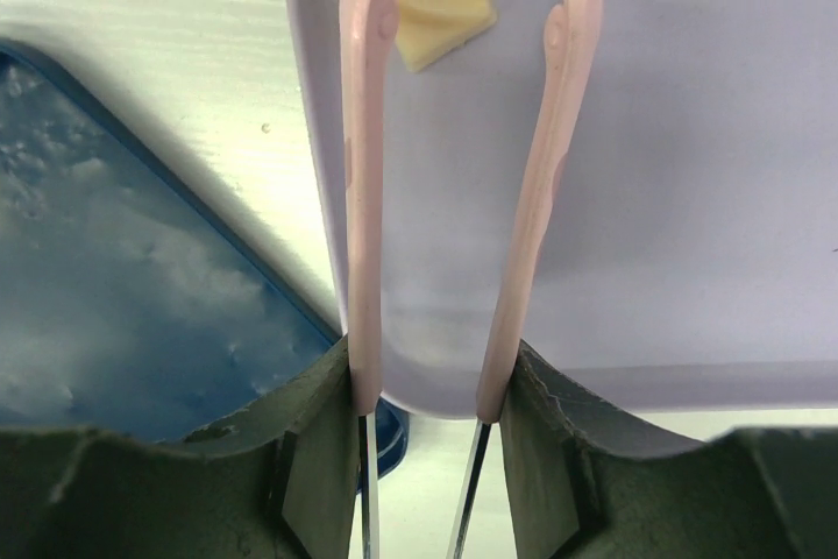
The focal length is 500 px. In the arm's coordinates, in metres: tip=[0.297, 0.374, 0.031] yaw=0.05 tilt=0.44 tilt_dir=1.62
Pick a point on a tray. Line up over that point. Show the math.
Tray: pixel (734, 278)
Where the gripper would land: (431, 304)
Offset right in the image ≈ 0.098 m
Offset up in the image ≈ 0.010 m
Image right, in the arm's axes = (cos(yaw), sin(yaw)) = (cos(0.05), sin(0.05)) = (0.999, 0.050)
Image up, in the arm's axes = (-sin(yaw), cos(yaw)) = (-0.050, 0.999)
Move = offset right * image right + offset up * image up = 0.098 * (0.999, 0.050) + 0.010 * (-0.050, 0.999) = (0.097, 0.015) m
New position = tip + move = (0.297, 0.374) + (0.097, 0.015) = (0.394, 0.389) m
Length of the move = sqrt(0.097^2 + 0.015^2) = 0.098 m
Lined up already (within 0.02 m)? 0.098 >= 0.02, so no
